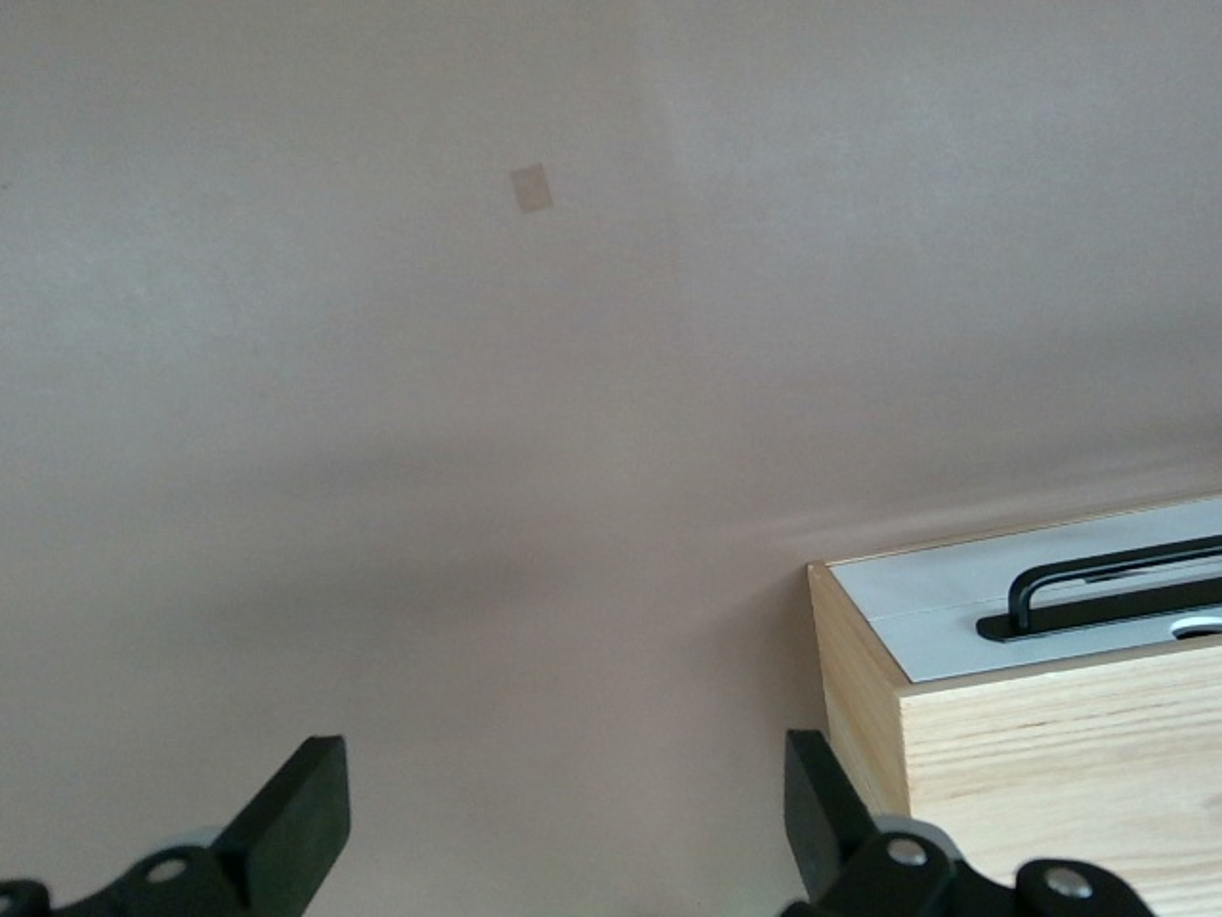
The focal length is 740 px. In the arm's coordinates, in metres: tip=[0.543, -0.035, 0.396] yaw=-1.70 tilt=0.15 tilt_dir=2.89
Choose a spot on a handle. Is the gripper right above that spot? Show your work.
Handle: pixel (1194, 597)
Spot straight below the gripper: (612, 424)
Error right in the image ≈ 0.324 m
Error up in the image ≈ -0.072 m
Image right, in the arm's axes = (cos(yaw), sin(yaw)) = (cos(-1.70), sin(-1.70)) = (-0.129, -0.992)
Image up, in the arm's axes = (-sin(yaw), cos(yaw)) = (0.992, -0.129)
Move = error right × image right + error up × image up = 0.324 × (-0.129, -0.992) + (-0.072) × (0.992, -0.129) = (-0.113, -0.312) m
Goal = tip + move = (0.543, -0.035) + (-0.113, -0.312) = (0.430, -0.347) m
Distance to move = √((-0.113)² + (-0.312)²) = 0.332 m
Lined up (within 0.02 m)? 0.332 ≥ 0.02, so no
